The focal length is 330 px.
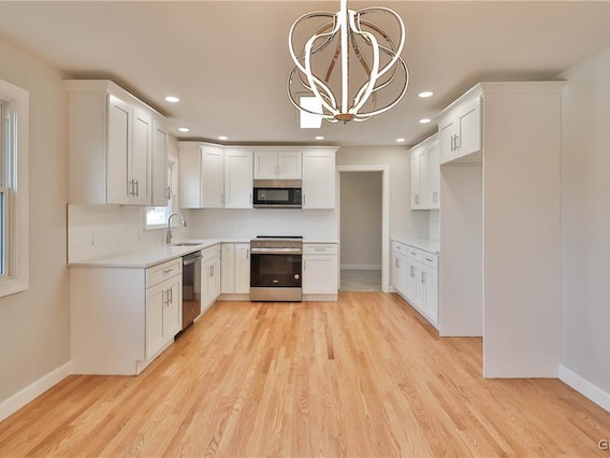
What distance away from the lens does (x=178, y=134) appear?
4789 mm

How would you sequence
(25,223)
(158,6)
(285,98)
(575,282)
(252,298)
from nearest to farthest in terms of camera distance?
(158,6)
(25,223)
(575,282)
(285,98)
(252,298)

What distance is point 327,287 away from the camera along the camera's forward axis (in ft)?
16.2

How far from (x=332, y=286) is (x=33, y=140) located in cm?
385

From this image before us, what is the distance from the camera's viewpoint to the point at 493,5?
1.84 meters

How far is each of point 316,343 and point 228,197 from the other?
2.78 metres

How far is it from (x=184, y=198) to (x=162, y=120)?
159 cm

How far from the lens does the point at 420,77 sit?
2784 mm

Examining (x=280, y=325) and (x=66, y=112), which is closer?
(x=66, y=112)

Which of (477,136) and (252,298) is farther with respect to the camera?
(252,298)

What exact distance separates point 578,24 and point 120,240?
404 cm

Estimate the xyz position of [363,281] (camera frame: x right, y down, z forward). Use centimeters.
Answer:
(117, 105, 664)

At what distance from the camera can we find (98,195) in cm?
263

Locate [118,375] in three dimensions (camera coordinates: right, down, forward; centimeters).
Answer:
(-153, 120, 264)

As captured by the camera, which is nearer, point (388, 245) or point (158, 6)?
point (158, 6)

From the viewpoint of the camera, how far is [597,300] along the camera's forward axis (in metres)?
2.42

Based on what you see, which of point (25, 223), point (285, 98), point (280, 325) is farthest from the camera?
point (280, 325)

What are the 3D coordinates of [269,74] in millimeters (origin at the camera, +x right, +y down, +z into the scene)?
(-297, -1259, 2666)

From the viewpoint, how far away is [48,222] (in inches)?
96.1

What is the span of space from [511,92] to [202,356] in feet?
11.5

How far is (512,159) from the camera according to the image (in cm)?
272

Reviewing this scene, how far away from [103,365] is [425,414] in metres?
2.51

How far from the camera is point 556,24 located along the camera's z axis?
2.03m
